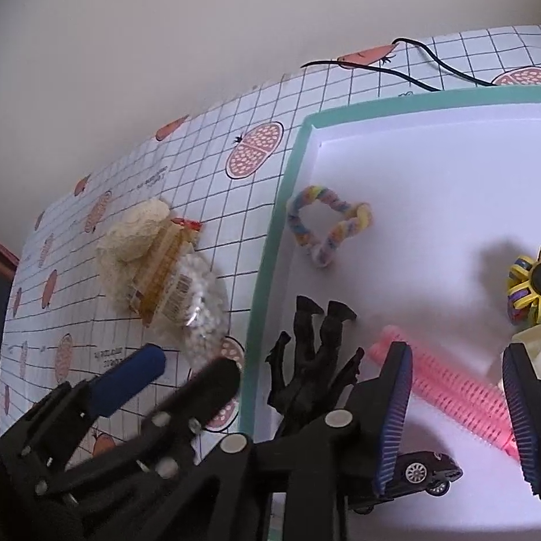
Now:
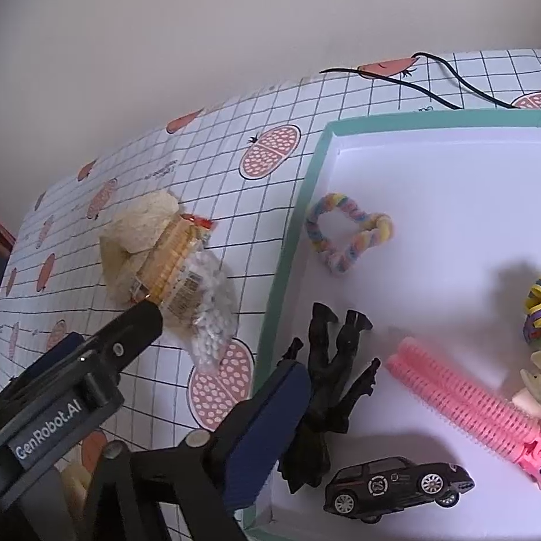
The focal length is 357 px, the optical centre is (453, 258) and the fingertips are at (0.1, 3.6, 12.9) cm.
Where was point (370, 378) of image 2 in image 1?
[354, 368]
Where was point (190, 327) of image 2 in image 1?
[183, 328]
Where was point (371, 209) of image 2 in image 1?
[353, 199]
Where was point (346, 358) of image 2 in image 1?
[331, 349]
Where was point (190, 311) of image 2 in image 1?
[182, 313]
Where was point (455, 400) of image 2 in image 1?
[437, 387]
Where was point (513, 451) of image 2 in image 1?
[499, 437]
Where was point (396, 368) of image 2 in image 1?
[378, 357]
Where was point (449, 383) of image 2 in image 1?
[431, 370]
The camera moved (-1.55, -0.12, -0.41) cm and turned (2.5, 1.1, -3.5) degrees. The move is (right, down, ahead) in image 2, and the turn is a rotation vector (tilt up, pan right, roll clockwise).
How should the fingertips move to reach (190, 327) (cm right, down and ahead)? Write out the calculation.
Same point in image 1: (183, 328)
Lens distortion: too large to triangulate
Depth ≈ 17.9 cm
Right of the camera ≈ -16.8 cm
Down from the camera ≈ 4.4 cm
Offset = (right, down, depth) − fingertips = (-16.8, 4.4, 17.9) − (0.1, 3.6, 12.9) = (-16.9, 0.8, 5.0) cm
Would the fingertips close on that exact spot? no
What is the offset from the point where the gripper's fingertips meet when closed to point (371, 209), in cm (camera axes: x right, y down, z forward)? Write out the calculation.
Same point in image 1: (353, 199)
Lens distortion: too large to triangulate
Depth ≈ 24.7 cm
Right of the camera = (x − centre x) × depth / focal length = (371 − 453) × 24.7 / 357 = -5.7 cm
Down from the camera = (y − centre y) × depth / focal length = (209 − 258) × 24.7 / 357 = -3.4 cm
Offset = (right, down, depth) − fingertips = (-5.7, -3.4, 24.7) − (0.1, 3.6, 12.9) = (-5.8, -7.0, 11.8) cm
Would the fingertips close on that exact spot? no
